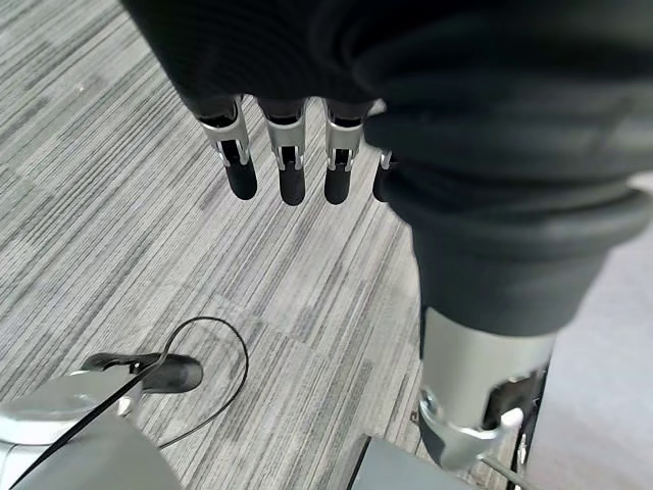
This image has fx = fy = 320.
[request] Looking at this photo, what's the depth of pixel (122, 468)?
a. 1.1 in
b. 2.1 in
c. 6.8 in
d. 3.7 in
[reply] c
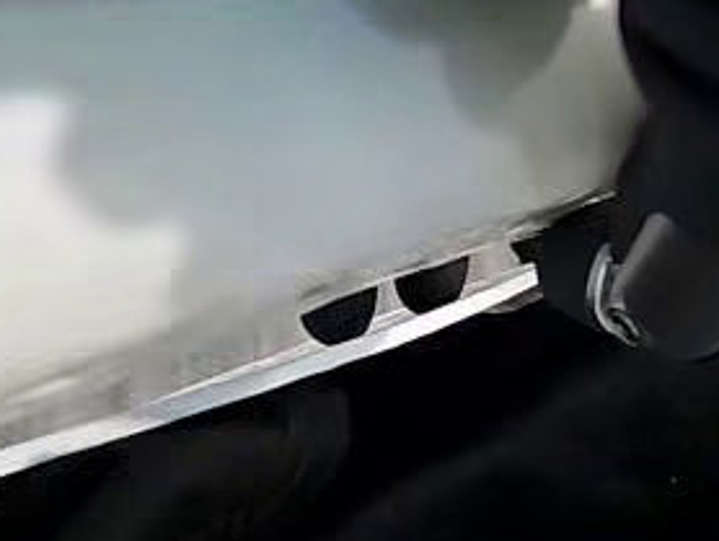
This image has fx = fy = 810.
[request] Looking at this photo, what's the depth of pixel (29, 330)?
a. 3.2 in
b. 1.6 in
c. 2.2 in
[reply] a
